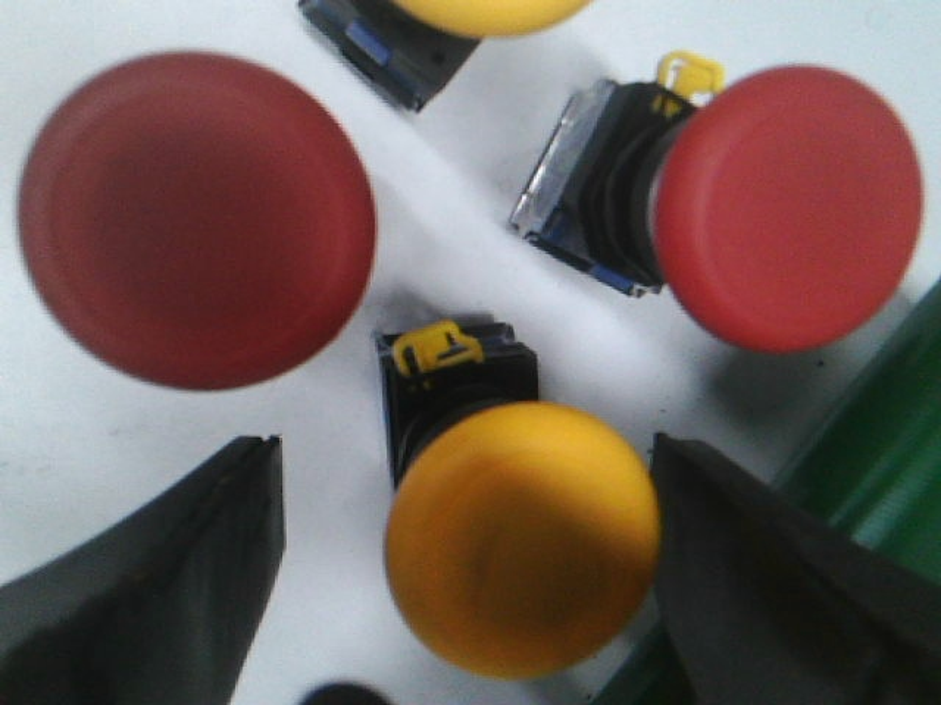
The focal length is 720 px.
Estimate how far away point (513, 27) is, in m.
0.09
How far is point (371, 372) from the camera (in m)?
0.16
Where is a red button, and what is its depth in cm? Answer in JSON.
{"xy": [197, 216], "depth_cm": 8.0}
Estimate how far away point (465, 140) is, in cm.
16.0
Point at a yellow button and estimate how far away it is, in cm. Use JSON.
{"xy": [524, 529], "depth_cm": 9.6}
